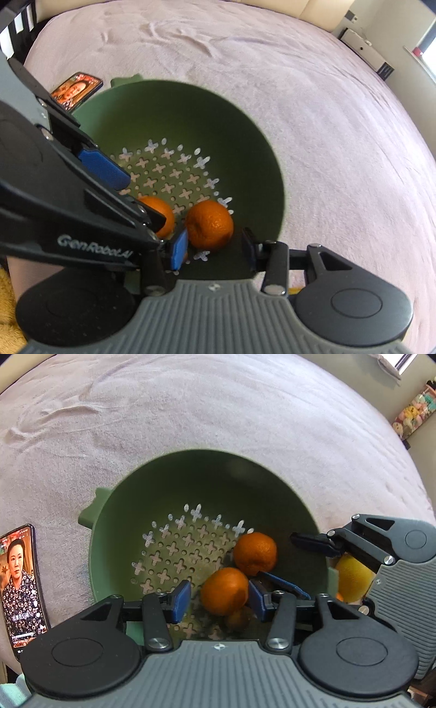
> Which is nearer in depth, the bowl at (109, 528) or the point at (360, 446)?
bowl at (109, 528)
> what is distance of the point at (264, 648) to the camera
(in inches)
2.4
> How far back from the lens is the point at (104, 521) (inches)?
5.0
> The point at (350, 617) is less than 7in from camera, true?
yep
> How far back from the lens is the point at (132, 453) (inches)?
9.5
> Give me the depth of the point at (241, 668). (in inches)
2.0
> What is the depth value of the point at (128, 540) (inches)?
6.9
